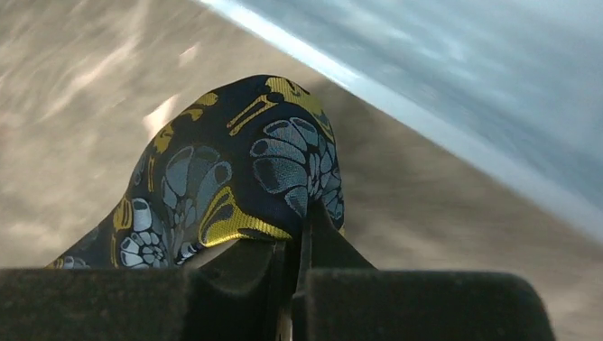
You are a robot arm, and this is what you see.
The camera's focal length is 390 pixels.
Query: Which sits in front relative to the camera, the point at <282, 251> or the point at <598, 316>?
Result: the point at <282, 251>
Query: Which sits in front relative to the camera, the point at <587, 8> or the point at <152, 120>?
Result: the point at <587, 8>
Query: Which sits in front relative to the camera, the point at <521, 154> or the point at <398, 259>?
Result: the point at <521, 154>
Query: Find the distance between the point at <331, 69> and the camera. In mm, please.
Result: 175 mm
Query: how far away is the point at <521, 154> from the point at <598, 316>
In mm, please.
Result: 78 mm
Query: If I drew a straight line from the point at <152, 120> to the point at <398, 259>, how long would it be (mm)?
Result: 145 mm
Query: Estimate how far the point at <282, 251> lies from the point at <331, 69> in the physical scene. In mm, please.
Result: 108 mm
